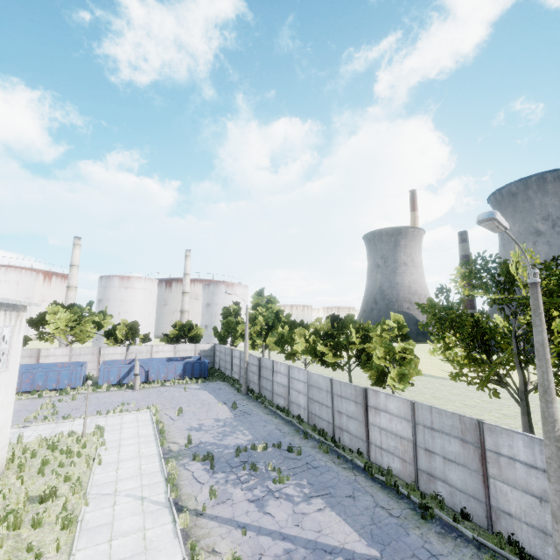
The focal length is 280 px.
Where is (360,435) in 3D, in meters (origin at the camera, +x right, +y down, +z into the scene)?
(4.50, 8.63, 15.55)

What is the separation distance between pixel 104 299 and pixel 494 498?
72127 millimetres

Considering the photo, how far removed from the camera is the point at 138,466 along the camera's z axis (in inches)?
555

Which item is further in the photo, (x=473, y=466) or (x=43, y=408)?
(x=43, y=408)

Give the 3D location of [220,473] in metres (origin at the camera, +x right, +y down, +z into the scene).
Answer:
(-2.86, 9.37, 13.54)

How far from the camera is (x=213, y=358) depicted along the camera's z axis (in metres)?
42.8

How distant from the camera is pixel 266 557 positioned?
8781mm

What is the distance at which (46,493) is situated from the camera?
37.1ft

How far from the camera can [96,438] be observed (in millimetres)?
17109

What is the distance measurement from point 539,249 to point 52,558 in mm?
93504

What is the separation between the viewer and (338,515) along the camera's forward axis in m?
10.7

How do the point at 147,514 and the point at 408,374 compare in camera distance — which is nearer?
the point at 147,514

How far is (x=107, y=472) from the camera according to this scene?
13586mm

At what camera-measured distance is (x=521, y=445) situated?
9.30 meters

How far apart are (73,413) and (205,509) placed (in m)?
17.3

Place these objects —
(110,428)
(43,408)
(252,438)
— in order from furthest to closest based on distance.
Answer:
(43,408) → (110,428) → (252,438)

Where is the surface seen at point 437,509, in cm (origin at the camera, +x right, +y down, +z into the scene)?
(624, 913, 1112)

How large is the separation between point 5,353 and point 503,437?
20.9 meters

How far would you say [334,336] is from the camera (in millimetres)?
23719

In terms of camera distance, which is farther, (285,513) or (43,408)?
(43,408)

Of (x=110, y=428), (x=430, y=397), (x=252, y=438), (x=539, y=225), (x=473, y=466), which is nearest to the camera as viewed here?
(x=473, y=466)

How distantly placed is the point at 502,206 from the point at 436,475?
90.3 meters

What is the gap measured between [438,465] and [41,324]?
46910 millimetres
